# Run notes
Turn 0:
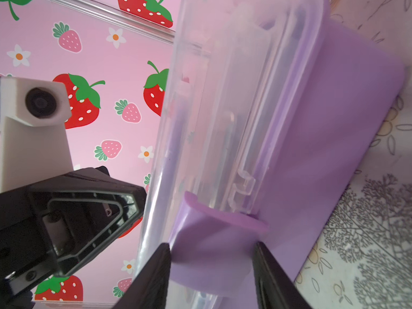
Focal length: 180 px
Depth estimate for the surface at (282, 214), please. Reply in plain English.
About 4.7 inches.

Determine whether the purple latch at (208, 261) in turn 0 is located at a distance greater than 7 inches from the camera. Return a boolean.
false

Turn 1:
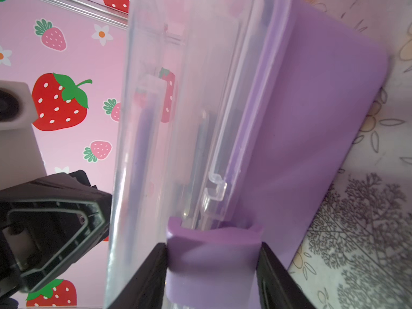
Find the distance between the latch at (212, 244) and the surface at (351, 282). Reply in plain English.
Somewhere around 3.1 inches.

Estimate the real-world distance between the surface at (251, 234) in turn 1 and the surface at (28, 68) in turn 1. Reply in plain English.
It comes to 32.3 inches.

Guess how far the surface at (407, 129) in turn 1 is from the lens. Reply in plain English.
About 3.1 inches from the camera.

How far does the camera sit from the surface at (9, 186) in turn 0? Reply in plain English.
Depth: 5.4 inches.

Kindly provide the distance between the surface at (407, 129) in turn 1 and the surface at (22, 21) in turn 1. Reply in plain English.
Roughly 35.3 inches in a straight line.

